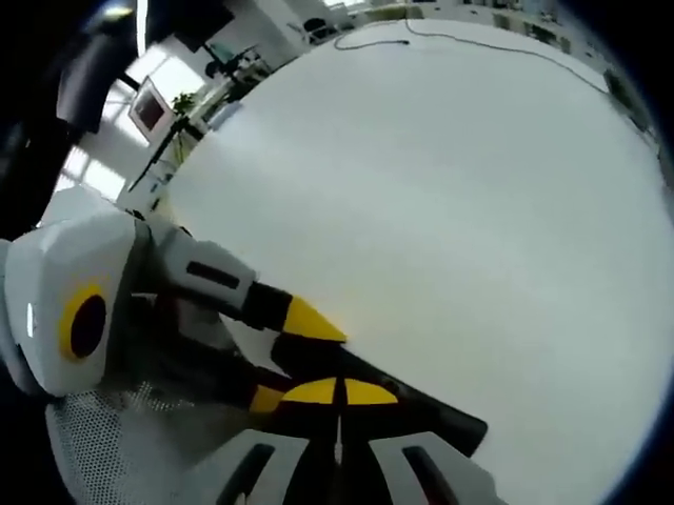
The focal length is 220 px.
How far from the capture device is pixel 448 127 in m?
0.17

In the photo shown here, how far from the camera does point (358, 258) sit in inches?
6.57

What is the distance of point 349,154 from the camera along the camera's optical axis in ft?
0.69

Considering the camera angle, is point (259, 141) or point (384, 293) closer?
point (384, 293)

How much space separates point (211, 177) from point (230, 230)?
0.627 ft

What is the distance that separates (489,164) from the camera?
14.3 cm

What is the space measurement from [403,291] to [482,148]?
155 mm

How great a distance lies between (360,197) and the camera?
0.606ft

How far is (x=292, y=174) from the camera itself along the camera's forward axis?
23.5cm

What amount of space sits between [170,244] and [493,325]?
0.611ft

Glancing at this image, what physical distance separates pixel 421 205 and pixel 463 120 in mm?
129

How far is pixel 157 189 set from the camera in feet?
7.05

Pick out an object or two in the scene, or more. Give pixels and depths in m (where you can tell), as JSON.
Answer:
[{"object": "monitor", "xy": [144, 102]}, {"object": "table", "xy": [442, 210], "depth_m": 0.150}, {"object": "chair", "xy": [116, 442]}, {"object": "remote control", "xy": [432, 412]}]

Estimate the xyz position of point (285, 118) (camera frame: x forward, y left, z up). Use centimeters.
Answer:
(30.5, 8.7, 26.1)

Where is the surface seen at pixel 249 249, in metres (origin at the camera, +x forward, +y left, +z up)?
(0.222, 0.093, 0.024)

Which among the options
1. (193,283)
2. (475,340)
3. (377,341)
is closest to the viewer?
(193,283)

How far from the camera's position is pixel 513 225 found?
0.12m

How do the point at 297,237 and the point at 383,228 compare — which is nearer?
the point at 383,228
